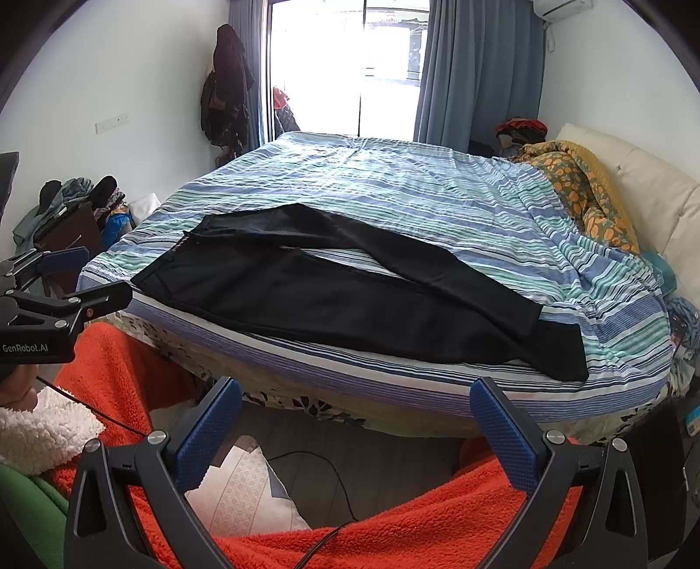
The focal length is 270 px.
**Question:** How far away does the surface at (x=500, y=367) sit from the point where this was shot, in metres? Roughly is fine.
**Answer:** 0.38 metres

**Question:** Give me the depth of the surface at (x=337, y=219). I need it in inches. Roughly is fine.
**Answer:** 28 inches

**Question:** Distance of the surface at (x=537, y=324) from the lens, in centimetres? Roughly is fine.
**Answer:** 44 centimetres

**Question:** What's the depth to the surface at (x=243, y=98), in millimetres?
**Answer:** 2125 millimetres

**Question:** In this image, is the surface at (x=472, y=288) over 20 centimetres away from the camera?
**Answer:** yes

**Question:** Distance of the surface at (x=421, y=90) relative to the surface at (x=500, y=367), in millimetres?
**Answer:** 2777 millimetres

